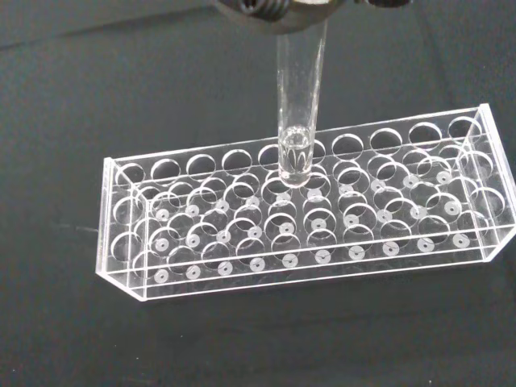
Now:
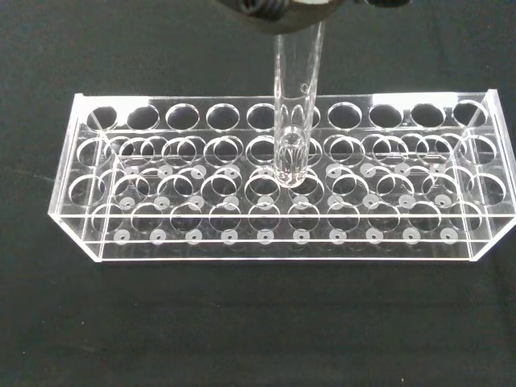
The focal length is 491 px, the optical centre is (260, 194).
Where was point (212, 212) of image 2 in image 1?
[238, 247]
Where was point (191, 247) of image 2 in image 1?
[224, 279]
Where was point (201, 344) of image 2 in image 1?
[244, 367]
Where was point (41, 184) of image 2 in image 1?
[84, 235]
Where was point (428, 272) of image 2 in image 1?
[445, 277]
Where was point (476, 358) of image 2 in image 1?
[498, 354]
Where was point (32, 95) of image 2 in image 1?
[64, 152]
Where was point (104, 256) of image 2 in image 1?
[148, 296]
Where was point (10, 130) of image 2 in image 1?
[49, 188]
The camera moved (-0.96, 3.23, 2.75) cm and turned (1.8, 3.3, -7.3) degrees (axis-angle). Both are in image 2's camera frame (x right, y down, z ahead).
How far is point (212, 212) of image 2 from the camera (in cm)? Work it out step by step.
In image 1: (238, 247)
Lens distortion: small
Corrected for the turn = (238, 247) rotated by (-1.8, -3.3, 7.3) degrees = (202, 258)
Disparity in y = 258 − 212 = 46 px
Pixels from centre = 258 − 194 = 64 px
Depth = (focal length × move down − pixels from centre × move ahead) ÷ disparity = (491 × 3.23 − 64 × 2.75) ÷ 46 = (1585.93 − 176) ÷ 46 = 1409.93 ÷ 46 = 30.7 cm
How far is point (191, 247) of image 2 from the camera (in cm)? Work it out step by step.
In image 1: (224, 279)
Lens distortion: small
Corrected for the turn = (224, 279) rotated by (-1.8, -3.3, 7.3) degrees = (184, 288)
Disparity in y = 288 − 247 = 41 px
Pixels from centre = 288 − 194 = 94 px
Depth = (focal length × move down − pixels from centre × move ahead) ÷ disparity = (491 × 3.23 − 94 × 2.75) ÷ 41 = (1585.93 − 258.5) ÷ 41 = 1327.43 ÷ 41 = 32.4 cm
